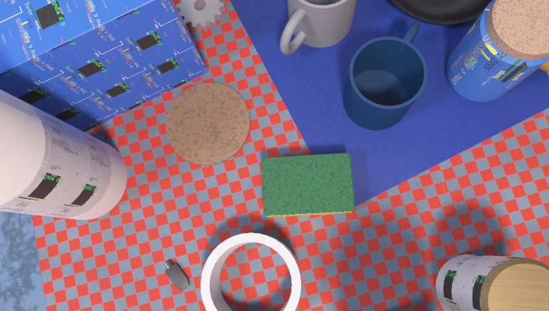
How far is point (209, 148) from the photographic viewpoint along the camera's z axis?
1.570ft

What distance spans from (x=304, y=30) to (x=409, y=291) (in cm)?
28.7

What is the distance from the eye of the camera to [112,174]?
44.6 centimetres

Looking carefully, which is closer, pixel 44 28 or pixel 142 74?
pixel 44 28

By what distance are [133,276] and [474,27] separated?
41.1cm

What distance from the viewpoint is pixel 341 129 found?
1.559ft

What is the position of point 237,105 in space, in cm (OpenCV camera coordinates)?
(-4.0, -5.5, 48.6)

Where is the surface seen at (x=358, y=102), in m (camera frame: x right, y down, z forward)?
(0.079, -0.050, 0.416)

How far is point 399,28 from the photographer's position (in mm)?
494

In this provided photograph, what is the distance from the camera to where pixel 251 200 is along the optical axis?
46.8 centimetres

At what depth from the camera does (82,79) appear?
40.0 centimetres

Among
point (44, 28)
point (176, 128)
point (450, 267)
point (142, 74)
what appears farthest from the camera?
point (176, 128)

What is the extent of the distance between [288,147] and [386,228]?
13.2cm

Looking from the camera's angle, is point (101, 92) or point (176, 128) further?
point (176, 128)

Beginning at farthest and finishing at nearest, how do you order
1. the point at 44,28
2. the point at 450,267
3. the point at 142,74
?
1. the point at 142,74
2. the point at 450,267
3. the point at 44,28

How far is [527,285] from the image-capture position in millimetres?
319

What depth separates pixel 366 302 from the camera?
44.0 centimetres

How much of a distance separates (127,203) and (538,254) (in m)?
0.425

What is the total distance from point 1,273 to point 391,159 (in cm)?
112.8

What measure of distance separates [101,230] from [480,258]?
0.373m

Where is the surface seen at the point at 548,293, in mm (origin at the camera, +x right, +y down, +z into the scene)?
(196, 99, 317)

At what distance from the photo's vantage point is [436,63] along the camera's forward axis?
0.483 m

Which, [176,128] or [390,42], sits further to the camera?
[176,128]
